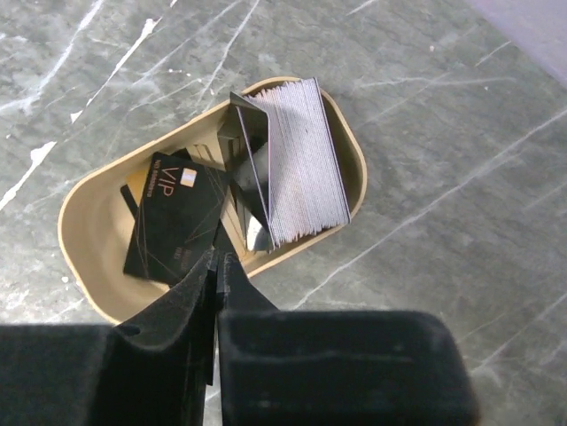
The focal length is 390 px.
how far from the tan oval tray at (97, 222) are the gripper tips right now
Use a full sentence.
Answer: Right now, the tan oval tray is 14.7 cm from the gripper tips.
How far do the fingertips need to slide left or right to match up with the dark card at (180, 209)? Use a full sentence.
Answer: In the left-right direction, the dark card at (180, 209) is displaced from the claw by 3.2 cm left.
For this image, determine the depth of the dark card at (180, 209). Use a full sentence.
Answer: From where the picture was taken, the dark card at (180, 209) is about 25.9 cm away.
